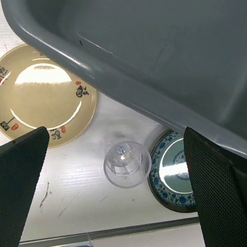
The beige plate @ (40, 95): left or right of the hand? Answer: Left.
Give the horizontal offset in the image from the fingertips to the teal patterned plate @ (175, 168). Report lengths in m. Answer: 0.091 m right.
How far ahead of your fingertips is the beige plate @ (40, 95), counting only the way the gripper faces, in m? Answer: Approximately 0.144 m.
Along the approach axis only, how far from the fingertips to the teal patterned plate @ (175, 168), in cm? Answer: Approximately 8.6 cm.
